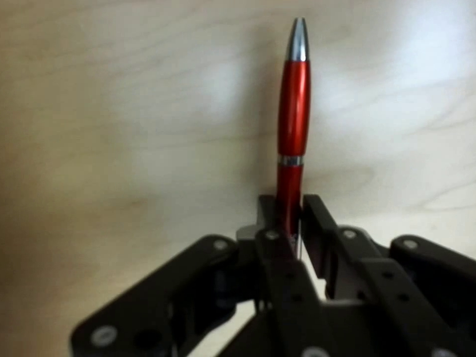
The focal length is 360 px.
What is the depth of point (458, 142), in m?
0.169
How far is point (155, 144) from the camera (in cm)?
17.8
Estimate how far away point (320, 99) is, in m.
0.165
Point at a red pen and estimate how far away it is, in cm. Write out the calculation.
Pixel: (295, 85)
Edges: (278, 133), (307, 135)
Span in pixels = √((307 − 278)² + (135 − 133)²) = 29 px
Physical span ≈ 1.2 cm
Distance = focal length × physical span ÷ span in pixels = 360 × 1.2 ÷ 29 = 14.9 cm
